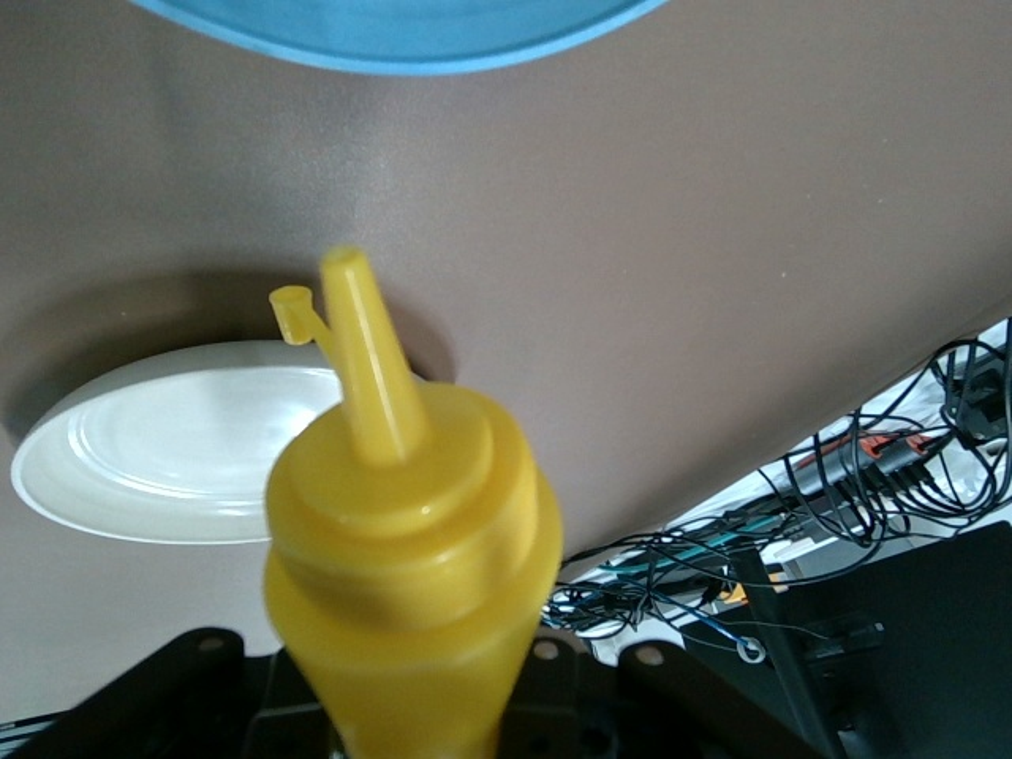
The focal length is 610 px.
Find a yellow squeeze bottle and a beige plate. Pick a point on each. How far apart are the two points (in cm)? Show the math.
Yellow squeeze bottle: at (410, 536), depth ≈ 8.3 cm
Beige plate: at (143, 459), depth ≈ 30.0 cm
Difference across the image ≈ 16.9 cm
Depth difference = 30.0 - 8.3 = 21.7 cm
Distance = √(difference across the image² + depth difference²) = √(16.9² + 21.7²) = 27.5 cm
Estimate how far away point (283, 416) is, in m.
0.30
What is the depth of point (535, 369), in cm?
33.3
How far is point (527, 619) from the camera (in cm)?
9.2
